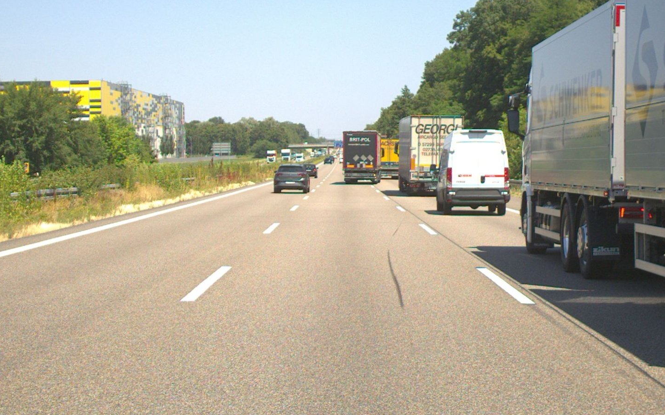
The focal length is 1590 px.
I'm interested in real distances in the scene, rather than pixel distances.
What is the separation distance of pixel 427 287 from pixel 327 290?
1.39m

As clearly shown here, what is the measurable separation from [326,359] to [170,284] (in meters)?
7.60

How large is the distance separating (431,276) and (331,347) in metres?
8.58

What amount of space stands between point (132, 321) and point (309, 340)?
2296mm

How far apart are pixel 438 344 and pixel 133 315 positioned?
369 centimetres

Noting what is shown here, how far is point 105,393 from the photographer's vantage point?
1056 cm

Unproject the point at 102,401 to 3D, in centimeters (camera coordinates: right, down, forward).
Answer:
(-147, 124, 1023)

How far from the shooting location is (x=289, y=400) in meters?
10.2

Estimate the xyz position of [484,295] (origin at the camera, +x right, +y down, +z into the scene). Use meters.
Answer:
(1.77, 1.02, 18.50)

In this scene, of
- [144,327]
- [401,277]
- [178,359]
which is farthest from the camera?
[401,277]

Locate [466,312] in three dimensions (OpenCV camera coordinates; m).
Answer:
(1.38, 1.08, 16.34)

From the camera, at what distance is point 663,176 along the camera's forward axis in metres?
16.4

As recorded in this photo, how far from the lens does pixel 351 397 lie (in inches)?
411

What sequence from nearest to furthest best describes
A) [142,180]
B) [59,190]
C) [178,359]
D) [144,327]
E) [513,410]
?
[513,410] → [178,359] → [144,327] → [59,190] → [142,180]

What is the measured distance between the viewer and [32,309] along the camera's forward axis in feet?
54.3

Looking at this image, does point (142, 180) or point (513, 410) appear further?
point (142, 180)

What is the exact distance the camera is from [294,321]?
50.1ft

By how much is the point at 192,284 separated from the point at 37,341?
6102 millimetres

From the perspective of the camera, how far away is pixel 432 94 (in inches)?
3003

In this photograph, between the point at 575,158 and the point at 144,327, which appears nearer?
the point at 144,327

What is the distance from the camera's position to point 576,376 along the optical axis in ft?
37.9

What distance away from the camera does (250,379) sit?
11.4m
